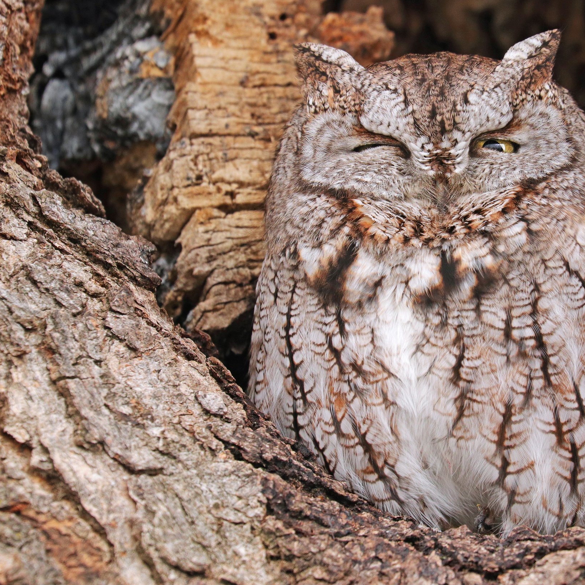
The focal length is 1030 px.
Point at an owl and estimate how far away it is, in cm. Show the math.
Location: (464, 296)
Edges: (335, 49), (572, 523)
Apparent size = sqrt((572 - 335)^2 + (523 - 49)^2) = 530 px
Physical size ≈ 18.0 cm
Distance = focal length * physical size / apparent size = 1030 * 18.0 / 530 = 35.0 cm
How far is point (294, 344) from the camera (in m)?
0.354
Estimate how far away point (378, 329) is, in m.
0.341
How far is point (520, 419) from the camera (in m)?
0.339
